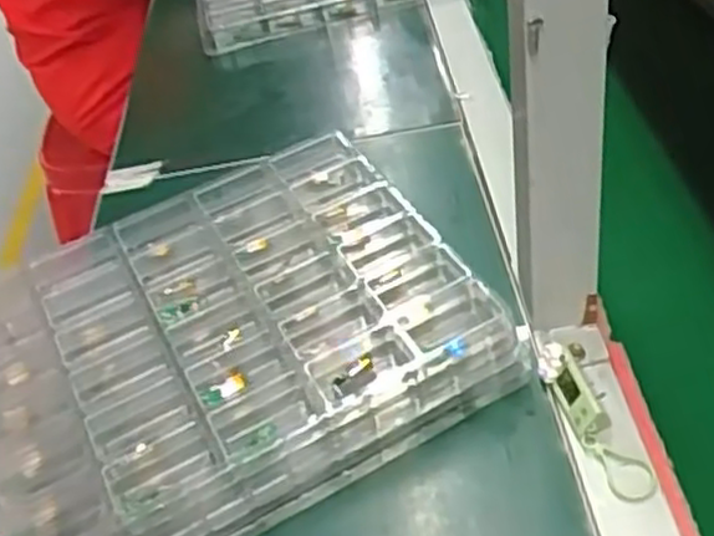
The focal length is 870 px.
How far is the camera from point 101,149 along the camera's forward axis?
1.245m

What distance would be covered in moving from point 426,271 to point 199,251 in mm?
154

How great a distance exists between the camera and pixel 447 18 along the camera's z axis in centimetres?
85.9

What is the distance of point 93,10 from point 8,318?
2.120ft

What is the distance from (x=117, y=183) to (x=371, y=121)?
0.701ft

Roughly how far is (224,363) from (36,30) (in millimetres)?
774

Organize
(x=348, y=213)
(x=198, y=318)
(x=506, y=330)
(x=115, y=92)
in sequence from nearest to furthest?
(x=506, y=330) → (x=198, y=318) → (x=348, y=213) → (x=115, y=92)

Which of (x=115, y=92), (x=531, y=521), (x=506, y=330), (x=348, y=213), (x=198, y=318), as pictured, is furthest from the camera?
(x=115, y=92)

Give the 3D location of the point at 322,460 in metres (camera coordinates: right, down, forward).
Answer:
(-0.018, 0.102, 0.470)

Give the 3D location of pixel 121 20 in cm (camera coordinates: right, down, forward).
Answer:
(-29.2, -30.8, 110.1)

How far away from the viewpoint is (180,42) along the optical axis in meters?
1.047

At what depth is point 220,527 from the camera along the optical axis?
0.462 meters

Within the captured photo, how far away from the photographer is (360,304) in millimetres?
529

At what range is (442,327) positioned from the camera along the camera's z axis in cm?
51.7

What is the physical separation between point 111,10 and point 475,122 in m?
0.573

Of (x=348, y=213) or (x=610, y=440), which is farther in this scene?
(x=348, y=213)

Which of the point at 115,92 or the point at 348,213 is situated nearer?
the point at 348,213

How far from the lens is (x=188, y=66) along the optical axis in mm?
1037

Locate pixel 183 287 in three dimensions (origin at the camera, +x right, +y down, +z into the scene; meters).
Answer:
(-0.110, 0.012, 0.569)

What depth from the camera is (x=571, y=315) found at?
1.729 feet

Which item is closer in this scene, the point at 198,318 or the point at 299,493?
the point at 299,493

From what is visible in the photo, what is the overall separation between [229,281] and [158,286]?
0.046 m

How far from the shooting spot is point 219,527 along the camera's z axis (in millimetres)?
462
